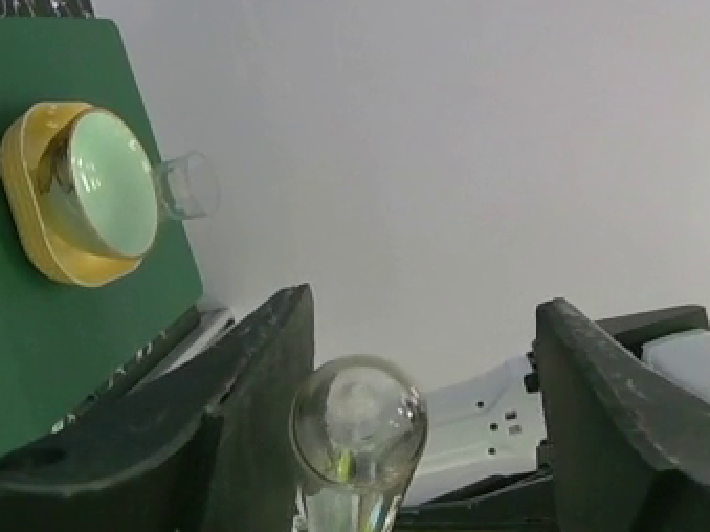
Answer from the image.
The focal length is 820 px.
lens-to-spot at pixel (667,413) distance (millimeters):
87
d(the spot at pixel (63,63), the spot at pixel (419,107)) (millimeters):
341
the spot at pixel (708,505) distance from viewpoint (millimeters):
60
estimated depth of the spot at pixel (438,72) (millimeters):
825
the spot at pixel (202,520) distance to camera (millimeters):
78
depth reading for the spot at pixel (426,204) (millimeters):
869
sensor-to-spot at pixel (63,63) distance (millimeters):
731
